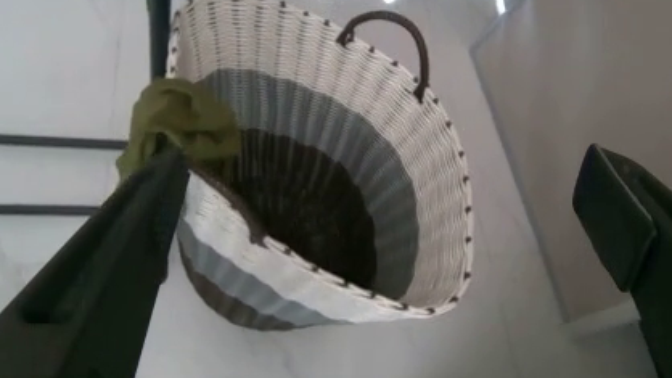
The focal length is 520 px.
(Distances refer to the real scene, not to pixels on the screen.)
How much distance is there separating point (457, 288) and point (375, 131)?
1.010 feet

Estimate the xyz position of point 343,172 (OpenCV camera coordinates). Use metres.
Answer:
(0.013, -0.030, 0.966)

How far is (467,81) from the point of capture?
1396 millimetres

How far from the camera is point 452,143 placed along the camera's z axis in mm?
704

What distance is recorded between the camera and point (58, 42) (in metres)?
1.105

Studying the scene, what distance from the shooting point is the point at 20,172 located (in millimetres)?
968

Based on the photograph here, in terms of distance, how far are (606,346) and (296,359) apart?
0.694 meters

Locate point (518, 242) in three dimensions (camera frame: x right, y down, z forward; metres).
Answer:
(0.421, 0.122, 1.202)

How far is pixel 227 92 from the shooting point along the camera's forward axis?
86.4cm

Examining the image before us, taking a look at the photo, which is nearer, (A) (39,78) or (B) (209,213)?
(B) (209,213)

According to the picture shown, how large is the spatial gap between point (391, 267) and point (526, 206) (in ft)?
1.796

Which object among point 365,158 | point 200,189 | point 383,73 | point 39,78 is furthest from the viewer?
point 39,78

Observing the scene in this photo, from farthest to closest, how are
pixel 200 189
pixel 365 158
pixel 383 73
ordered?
pixel 365 158 > pixel 383 73 > pixel 200 189

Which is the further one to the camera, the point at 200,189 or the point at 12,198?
the point at 12,198

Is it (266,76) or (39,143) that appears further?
(39,143)

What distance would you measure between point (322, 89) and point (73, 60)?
604 mm

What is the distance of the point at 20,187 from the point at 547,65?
45.09 inches

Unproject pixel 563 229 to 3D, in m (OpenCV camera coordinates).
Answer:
(0.505, 0.089, 1.152)

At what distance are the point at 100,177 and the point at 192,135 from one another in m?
0.546

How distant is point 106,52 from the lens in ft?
3.699

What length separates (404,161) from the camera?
82.1cm

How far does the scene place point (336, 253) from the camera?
3.337 feet

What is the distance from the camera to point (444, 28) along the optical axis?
57.59 inches
